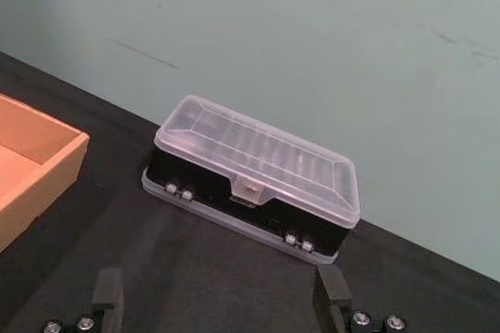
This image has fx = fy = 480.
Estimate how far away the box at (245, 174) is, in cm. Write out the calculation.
True size ≈ 15.2 cm
Edge pixels: (155, 137), (356, 221)
Size in the image = √((356 − 155)² + (221 − 137)²) = 218 px
Distance from the camera = focal length × true size ÷ size in the image = 480 × 15.2 ÷ 218 = 33.5 cm
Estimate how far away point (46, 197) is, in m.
0.30
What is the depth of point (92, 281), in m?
0.28
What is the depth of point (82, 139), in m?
0.33
